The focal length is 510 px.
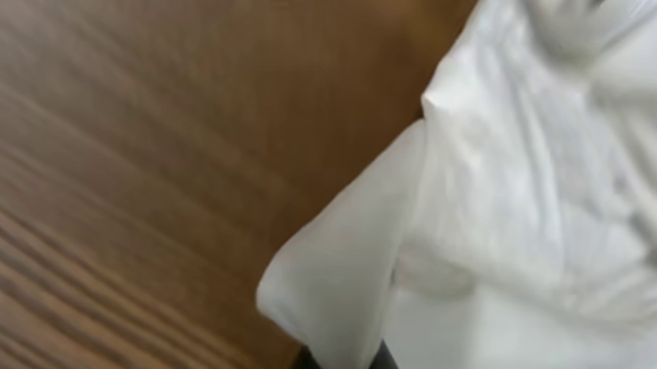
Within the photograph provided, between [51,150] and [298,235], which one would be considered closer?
[51,150]

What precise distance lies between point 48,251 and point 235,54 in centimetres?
8.1

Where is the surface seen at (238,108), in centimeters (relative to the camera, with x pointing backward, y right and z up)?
(-16.4, -2.8, 2.4)

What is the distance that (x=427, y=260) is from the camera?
191 millimetres

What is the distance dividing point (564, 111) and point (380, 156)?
8.1cm

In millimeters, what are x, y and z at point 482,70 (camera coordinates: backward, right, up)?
(-190, 58, 43)

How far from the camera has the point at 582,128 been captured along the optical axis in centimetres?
20.3

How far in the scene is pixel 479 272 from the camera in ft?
0.645

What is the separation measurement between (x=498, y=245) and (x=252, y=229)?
0.096 m

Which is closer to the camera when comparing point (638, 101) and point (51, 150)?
point (51, 150)

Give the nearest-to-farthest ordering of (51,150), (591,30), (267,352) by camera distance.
(51,150)
(267,352)
(591,30)

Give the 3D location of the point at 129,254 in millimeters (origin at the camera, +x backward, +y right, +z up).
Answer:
(-158, -60, -21)

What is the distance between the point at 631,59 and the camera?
0.204 m

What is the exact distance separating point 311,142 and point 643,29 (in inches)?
5.81

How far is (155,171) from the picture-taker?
6.23 inches

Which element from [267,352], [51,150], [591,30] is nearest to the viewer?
[51,150]

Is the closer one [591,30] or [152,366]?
[152,366]

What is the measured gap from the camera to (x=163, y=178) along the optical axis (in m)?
0.159

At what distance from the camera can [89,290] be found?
0.155 metres

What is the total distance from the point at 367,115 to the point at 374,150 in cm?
1.2

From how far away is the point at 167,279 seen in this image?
0.161 metres

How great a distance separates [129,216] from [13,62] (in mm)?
54

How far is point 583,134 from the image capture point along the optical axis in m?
0.203
